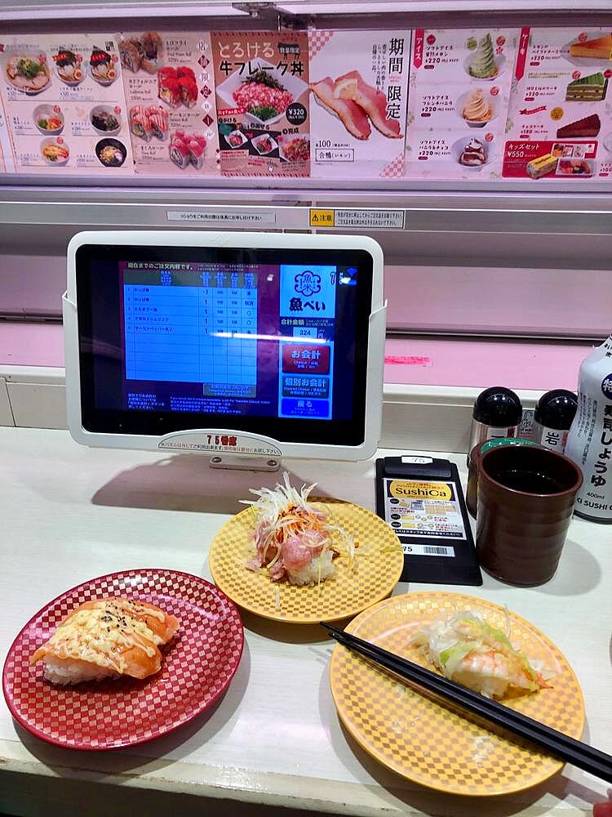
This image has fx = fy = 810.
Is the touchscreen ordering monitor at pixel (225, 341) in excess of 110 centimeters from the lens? no
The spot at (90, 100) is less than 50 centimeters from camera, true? no
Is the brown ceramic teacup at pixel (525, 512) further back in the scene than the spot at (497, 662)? yes
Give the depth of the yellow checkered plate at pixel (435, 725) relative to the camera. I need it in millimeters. 456 millimeters
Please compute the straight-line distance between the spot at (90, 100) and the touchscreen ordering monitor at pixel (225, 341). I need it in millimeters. 364 millimeters
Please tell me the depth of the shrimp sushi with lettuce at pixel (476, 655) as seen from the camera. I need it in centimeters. 47.0 centimeters
